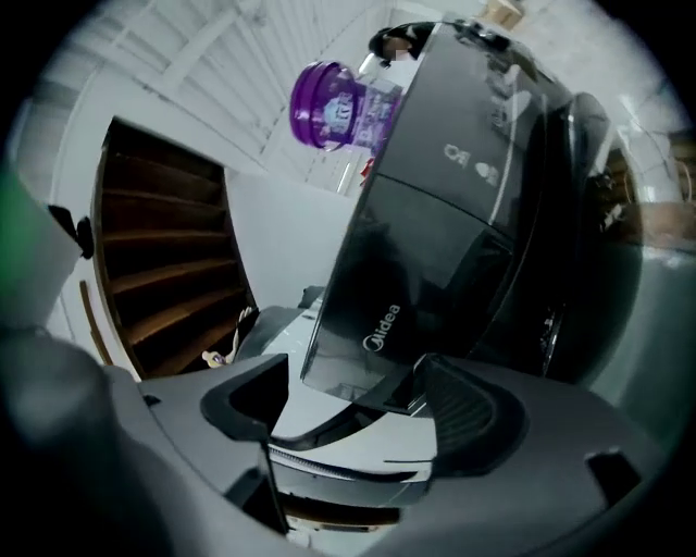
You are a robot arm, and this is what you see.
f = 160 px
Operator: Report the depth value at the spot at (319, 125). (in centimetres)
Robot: About 20.8 cm from the camera.
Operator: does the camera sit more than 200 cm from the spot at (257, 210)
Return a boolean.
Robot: false
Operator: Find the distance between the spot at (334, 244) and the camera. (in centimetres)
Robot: About 155.4 cm from the camera.
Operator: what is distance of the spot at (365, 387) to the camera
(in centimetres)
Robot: Approximately 14.4 cm.
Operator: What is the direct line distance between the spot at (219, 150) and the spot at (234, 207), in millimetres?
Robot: Approximately 592 mm.
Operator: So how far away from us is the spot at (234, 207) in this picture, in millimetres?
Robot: 1416 mm, roughly.
